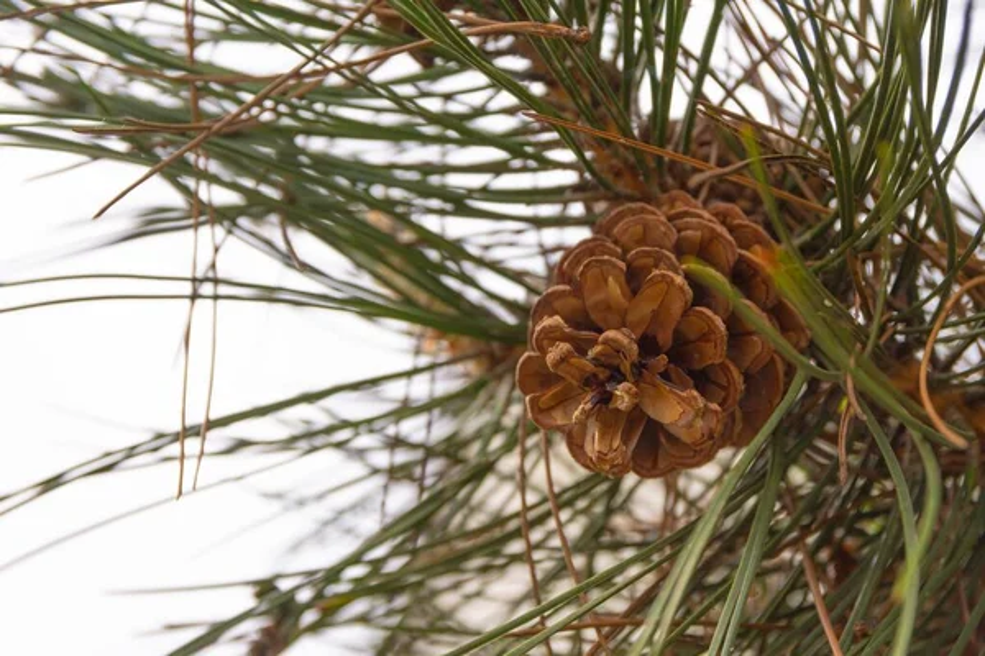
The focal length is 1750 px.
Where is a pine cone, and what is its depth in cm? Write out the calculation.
Position in the image: (655, 340)
Edges: (583, 464), (737, 209)
Apparent size = sqrt((737 - 583)^2 + (464 - 209)^2) = 298 px
Real size: about 7.0 cm
Distance = focal length * real size / apparent size = 1750 * 7.0 / 298 = 41.1 cm
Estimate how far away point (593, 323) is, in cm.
41.4
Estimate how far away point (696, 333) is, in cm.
40.5
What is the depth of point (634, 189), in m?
0.461
